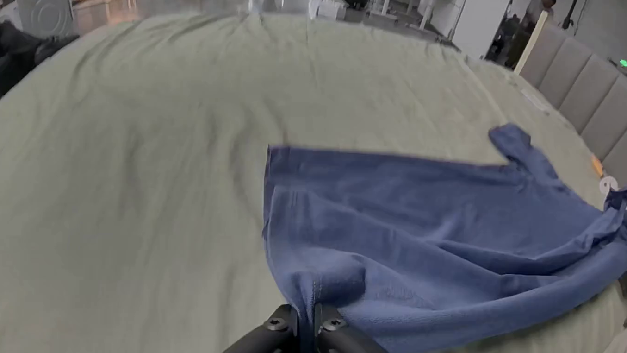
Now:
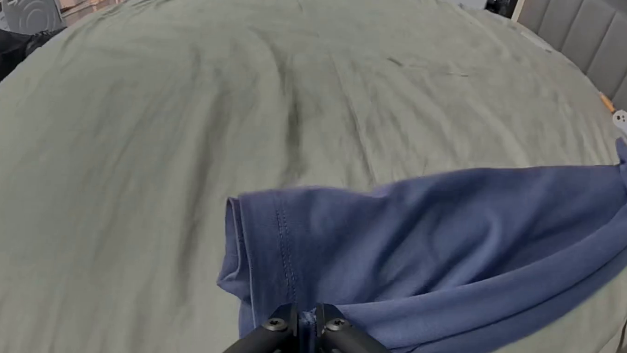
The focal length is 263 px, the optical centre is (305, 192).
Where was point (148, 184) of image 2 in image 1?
[178, 284]
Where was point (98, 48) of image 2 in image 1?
[111, 89]
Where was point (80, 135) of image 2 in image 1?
[102, 209]
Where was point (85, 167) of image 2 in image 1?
[113, 251]
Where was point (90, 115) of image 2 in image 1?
[109, 186]
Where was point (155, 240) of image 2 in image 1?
[189, 337]
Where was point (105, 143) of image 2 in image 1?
[129, 228]
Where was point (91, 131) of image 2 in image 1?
[113, 209]
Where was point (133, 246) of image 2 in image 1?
[170, 339]
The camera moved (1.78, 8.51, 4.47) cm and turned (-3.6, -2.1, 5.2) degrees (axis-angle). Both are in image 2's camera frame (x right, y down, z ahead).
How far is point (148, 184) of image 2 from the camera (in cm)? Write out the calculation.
In image 1: (178, 284)
Lens distortion: too large to triangulate
Depth ≈ 17.5 cm
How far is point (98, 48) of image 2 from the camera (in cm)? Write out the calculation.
In image 1: (111, 89)
Lens distortion: too large to triangulate
Depth ≈ 35.5 cm
